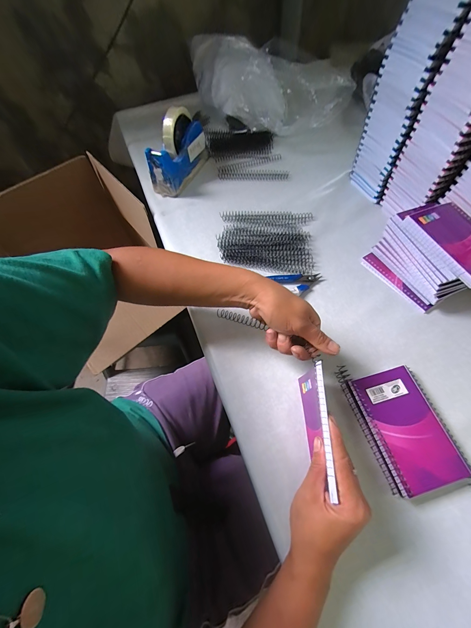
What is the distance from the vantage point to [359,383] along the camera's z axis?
1.083ft

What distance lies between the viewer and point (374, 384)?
0.329m

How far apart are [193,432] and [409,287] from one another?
1.438 ft

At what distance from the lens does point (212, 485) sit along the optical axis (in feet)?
1.325

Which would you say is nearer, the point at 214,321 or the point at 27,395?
the point at 27,395

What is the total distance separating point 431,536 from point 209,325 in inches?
14.01

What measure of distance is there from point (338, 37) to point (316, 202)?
0.799 m

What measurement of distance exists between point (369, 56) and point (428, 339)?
0.702 metres

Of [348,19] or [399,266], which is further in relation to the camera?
[348,19]

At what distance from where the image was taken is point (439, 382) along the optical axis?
1.128ft

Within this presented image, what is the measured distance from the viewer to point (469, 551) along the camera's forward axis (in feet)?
0.862

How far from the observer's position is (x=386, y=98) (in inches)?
16.29

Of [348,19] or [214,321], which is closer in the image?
[214,321]

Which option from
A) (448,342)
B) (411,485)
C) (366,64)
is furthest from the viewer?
(366,64)

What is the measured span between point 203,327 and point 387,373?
26.7 cm

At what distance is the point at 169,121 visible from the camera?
0.488 metres

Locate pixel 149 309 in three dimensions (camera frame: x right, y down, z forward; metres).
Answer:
(-0.201, -0.011, 0.585)

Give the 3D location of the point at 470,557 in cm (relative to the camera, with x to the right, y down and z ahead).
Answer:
(24.4, 25.3, 26.0)

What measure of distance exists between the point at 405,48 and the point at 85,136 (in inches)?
34.94

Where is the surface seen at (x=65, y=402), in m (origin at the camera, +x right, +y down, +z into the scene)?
(-0.151, 0.078, 0.223)

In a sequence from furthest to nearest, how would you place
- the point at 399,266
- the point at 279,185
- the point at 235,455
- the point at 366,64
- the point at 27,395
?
the point at 366,64
the point at 279,185
the point at 235,455
the point at 399,266
the point at 27,395

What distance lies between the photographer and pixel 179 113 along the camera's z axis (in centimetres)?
49.5

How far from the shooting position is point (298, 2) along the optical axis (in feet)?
2.420
